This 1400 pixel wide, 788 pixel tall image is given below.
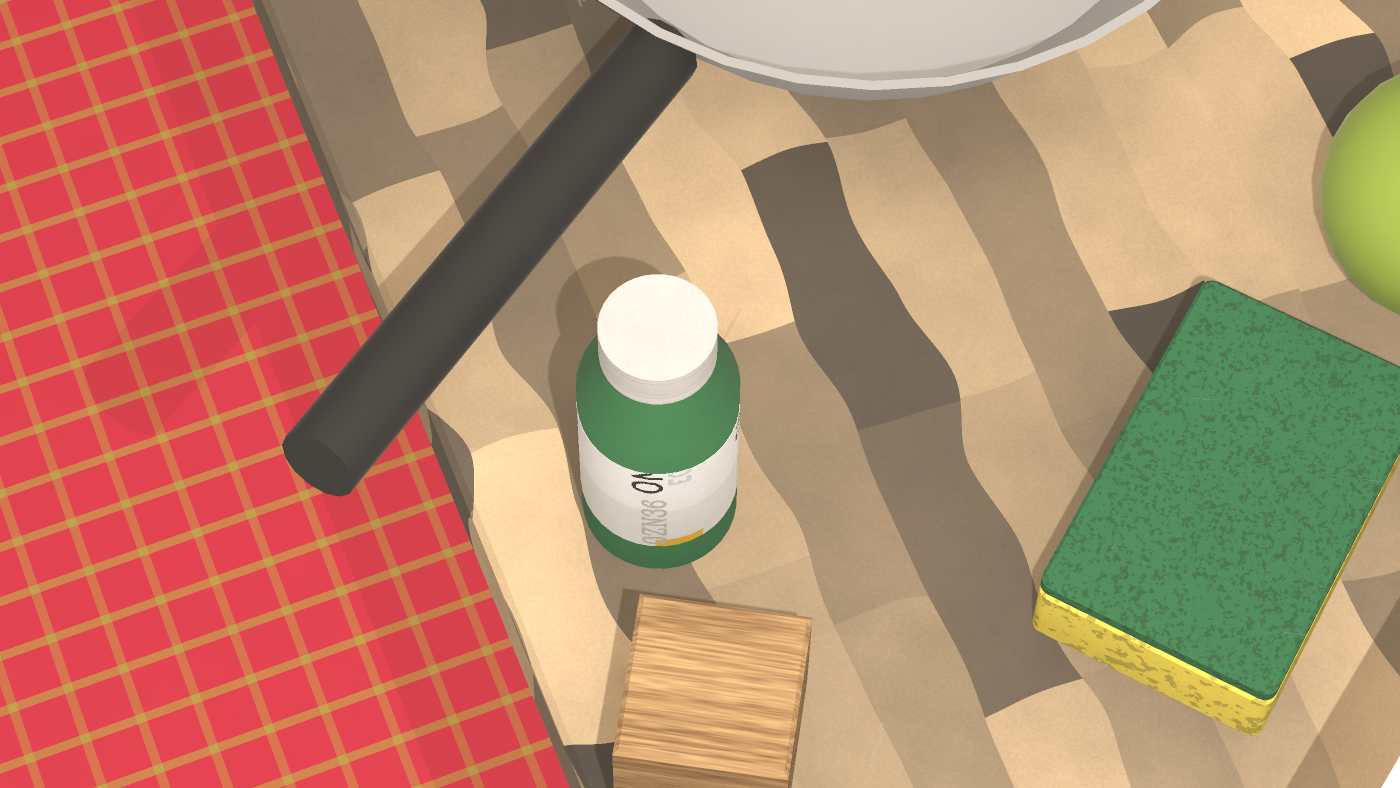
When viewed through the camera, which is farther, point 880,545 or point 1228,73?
point 1228,73

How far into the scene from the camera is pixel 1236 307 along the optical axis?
3.248 ft

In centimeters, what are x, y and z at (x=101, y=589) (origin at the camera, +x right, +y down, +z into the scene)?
(-29.6, 9.7, 181.1)

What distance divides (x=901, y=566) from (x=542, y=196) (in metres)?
0.14

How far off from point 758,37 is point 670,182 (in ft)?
0.17

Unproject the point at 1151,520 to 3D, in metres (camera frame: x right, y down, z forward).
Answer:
(0.119, 0.033, 0.961)

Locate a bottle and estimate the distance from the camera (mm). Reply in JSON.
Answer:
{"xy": [658, 425], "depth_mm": 920}

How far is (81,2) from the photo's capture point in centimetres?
196.5

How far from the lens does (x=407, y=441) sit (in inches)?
72.77

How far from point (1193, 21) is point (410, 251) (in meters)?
0.24

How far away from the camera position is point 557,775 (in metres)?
1.77

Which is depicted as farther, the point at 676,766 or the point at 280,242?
the point at 280,242

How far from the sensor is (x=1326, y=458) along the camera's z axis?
3.181 feet

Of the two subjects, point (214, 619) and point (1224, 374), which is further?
point (214, 619)

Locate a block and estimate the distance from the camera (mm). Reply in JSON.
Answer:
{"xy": [711, 697], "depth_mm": 925}

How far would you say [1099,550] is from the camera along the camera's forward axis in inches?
37.69

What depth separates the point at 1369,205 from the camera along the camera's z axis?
98.1 cm

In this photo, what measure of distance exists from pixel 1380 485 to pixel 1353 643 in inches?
1.77

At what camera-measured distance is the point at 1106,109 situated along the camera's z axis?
1055 mm
